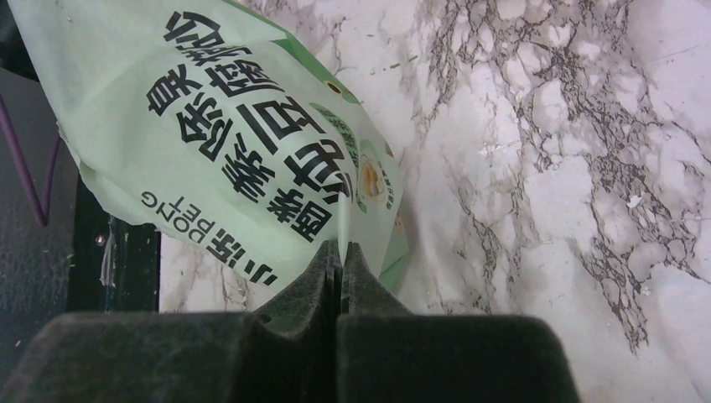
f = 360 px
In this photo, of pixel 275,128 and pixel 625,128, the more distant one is pixel 625,128.
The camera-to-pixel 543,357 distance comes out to 1.2 inches.
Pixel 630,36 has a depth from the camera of 9.8 inches.
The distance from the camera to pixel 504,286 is 9.7 inches.
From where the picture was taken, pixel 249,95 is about 5.8 inches away.
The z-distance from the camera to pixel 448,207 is 10.6 inches.
